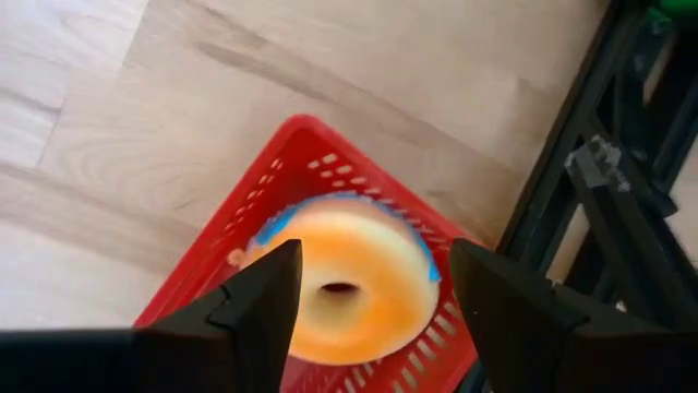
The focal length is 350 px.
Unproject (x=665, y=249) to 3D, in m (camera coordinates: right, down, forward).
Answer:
(0.123, 0.021, 0.136)

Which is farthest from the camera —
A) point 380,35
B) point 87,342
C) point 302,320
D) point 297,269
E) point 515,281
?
point 380,35

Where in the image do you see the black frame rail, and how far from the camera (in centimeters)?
(611,186), 15.6 centimeters

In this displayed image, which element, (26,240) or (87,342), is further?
(26,240)

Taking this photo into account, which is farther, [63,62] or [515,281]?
[63,62]

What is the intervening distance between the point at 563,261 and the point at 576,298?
0.16 m

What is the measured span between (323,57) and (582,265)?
0.18 m

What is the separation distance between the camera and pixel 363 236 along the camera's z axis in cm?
13.3

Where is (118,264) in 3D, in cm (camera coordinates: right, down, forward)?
(-10.3, 3.1, 15.7)

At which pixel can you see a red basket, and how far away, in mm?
[251,219], 165 mm

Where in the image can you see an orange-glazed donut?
(347, 286)

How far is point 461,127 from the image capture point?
0.602ft

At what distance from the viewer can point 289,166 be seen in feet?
0.54

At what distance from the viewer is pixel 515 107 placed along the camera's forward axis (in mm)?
189

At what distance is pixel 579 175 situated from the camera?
0.560 feet

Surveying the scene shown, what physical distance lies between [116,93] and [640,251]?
0.22 meters

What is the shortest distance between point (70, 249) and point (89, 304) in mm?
26

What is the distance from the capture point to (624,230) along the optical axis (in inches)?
5.77

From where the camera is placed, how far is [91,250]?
154mm

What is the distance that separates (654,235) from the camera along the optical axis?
139mm
